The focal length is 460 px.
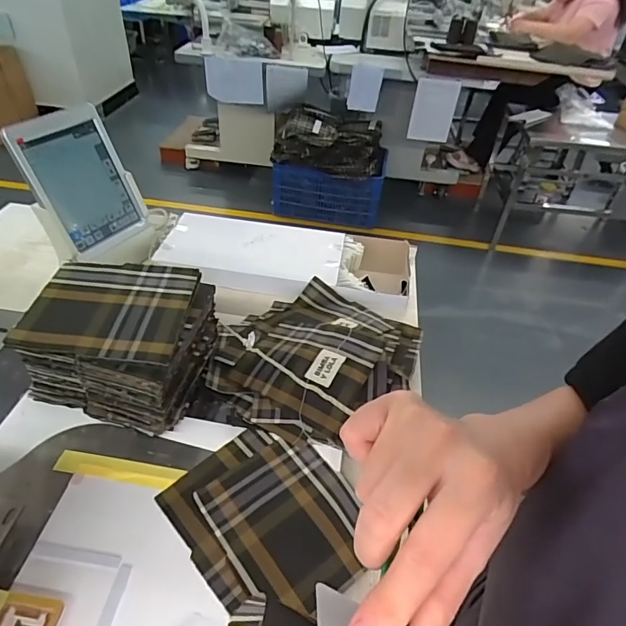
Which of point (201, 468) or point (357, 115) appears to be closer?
point (201, 468)

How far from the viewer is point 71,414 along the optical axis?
21.00 inches

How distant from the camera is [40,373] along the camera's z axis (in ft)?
1.67

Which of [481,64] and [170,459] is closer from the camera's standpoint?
[170,459]

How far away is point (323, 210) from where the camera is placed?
2.38 meters

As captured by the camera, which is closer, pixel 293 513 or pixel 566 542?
pixel 566 542

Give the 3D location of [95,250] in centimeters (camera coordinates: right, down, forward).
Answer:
(-34.2, -9.8, 71.4)

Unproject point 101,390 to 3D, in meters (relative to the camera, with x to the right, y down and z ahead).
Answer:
(-0.229, 0.084, 0.492)

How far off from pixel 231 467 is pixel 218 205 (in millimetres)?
2245

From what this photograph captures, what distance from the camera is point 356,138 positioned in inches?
87.70

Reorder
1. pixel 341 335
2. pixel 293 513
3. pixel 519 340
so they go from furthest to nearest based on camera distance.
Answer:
1. pixel 519 340
2. pixel 341 335
3. pixel 293 513

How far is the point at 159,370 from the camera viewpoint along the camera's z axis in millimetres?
463

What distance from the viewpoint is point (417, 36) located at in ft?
7.92

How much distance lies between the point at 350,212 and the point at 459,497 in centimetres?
227.8

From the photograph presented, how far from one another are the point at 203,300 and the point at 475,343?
1.59 meters

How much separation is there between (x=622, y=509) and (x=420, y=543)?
12.1cm

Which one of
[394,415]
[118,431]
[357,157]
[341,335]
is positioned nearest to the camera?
[394,415]

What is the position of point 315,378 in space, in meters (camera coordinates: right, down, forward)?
(0.003, 0.082, 0.568)

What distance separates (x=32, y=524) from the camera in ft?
1.48

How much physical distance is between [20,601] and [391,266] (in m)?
0.66

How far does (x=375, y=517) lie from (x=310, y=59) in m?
2.60

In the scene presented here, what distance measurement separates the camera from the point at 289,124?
227.3 centimetres

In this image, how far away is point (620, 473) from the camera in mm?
233
